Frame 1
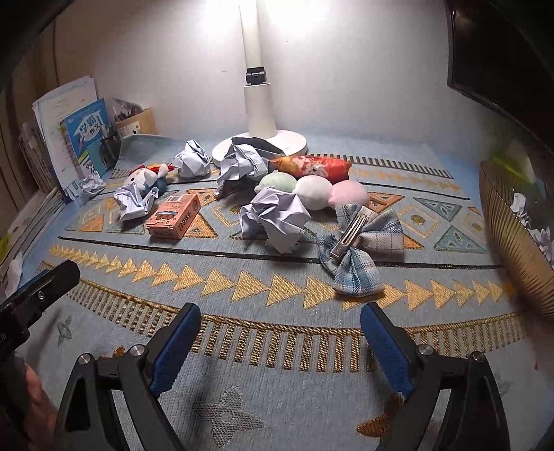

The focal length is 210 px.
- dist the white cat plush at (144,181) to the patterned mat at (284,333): 271 mm
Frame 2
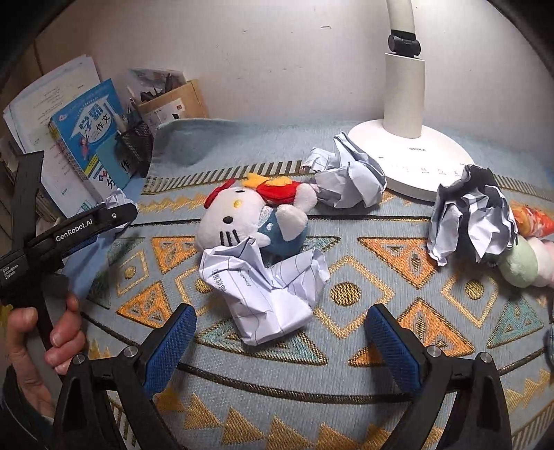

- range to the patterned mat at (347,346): 106 mm
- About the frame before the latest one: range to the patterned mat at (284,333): 131 mm
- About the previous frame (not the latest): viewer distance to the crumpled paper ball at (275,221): 153 mm
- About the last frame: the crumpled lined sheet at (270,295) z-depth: 116 mm
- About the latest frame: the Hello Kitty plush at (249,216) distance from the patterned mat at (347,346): 97 mm
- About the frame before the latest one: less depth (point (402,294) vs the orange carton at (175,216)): point (402,294)
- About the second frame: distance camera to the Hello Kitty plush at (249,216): 132 mm
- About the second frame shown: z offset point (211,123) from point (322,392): 148 mm
